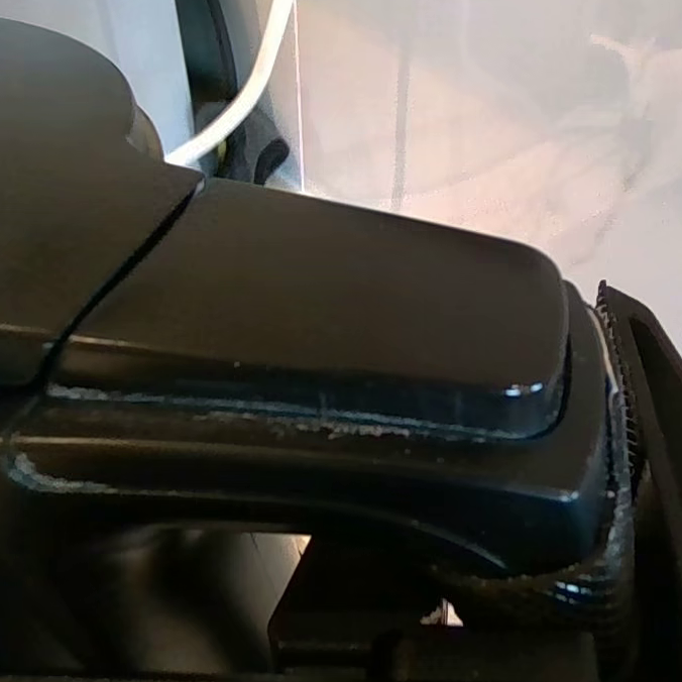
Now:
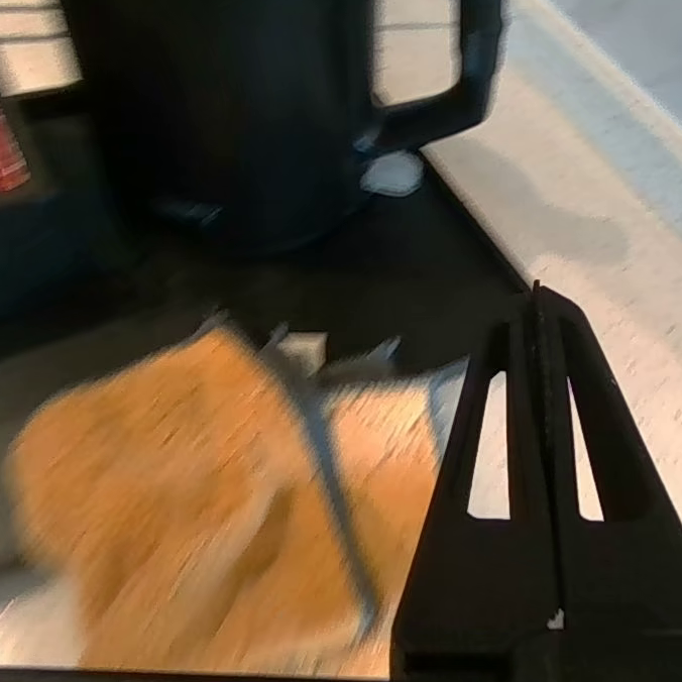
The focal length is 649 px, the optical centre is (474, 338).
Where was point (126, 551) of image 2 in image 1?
out of view
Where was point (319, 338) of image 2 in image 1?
out of view
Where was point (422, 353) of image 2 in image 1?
out of view
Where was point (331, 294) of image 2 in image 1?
out of view
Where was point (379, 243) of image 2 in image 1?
out of view
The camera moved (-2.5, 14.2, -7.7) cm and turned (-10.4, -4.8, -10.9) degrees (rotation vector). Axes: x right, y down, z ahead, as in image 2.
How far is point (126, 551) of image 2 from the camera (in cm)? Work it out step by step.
In image 1: out of view, so can't triangulate
Depth by eye: about 21.2 cm
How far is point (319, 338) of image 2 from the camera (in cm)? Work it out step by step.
In image 1: out of view, so can't triangulate
Depth by eye: about 29.9 cm
